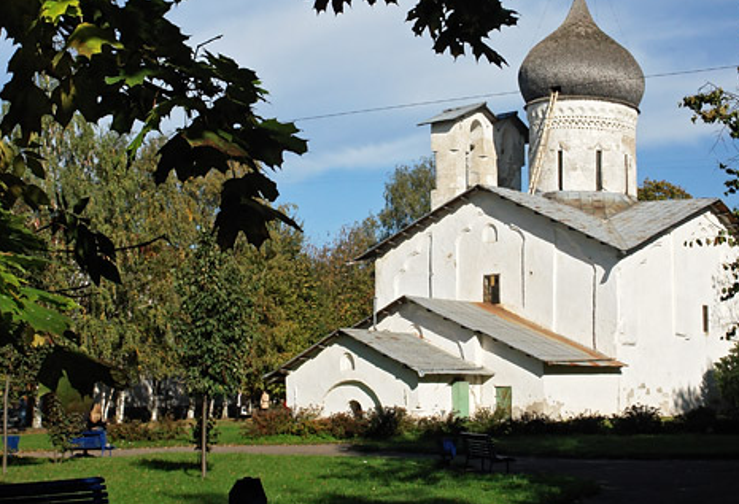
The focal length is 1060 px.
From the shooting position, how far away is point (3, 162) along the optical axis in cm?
644

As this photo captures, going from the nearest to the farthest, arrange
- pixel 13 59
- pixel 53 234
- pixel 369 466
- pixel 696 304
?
1. pixel 13 59
2. pixel 53 234
3. pixel 369 466
4. pixel 696 304

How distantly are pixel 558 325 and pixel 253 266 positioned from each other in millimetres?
13437

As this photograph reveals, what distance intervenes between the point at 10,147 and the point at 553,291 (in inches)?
1442

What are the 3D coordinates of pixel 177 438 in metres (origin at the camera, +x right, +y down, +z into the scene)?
(-6.29, 6.07, 34.91)

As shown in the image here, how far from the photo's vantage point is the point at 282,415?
122 feet

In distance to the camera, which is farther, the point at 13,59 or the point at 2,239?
the point at 13,59

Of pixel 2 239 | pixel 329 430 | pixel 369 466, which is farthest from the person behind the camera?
pixel 329 430

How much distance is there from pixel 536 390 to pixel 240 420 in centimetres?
1968

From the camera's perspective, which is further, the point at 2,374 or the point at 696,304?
the point at 696,304

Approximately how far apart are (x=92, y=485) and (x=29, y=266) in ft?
27.5

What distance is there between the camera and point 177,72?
4.78 meters

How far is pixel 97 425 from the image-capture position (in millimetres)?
33681

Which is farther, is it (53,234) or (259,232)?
(53,234)

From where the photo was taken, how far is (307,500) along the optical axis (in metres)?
16.6

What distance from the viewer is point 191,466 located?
23.7m

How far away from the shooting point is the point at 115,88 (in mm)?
4896

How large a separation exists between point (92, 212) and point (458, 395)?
14.9m

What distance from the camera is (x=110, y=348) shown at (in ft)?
132

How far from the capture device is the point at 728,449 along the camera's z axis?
92.0ft

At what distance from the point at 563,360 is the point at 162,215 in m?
16.3

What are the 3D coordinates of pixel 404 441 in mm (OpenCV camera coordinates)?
(1081, 5836, 33036)

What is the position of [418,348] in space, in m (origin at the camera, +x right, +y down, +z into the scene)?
(1.76, 3.46, 38.04)
